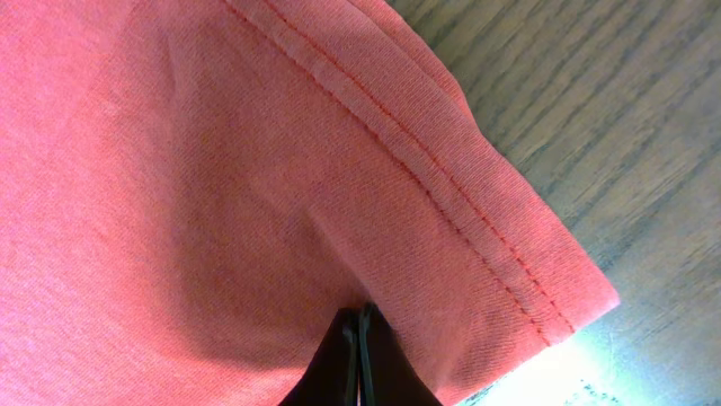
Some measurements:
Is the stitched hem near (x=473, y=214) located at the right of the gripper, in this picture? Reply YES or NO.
YES
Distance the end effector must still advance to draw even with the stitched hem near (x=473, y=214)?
6 millimeters in the pointing direction.
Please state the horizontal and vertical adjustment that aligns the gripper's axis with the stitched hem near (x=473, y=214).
It's 28 millimeters right and 32 millimeters up in the gripper's frame.
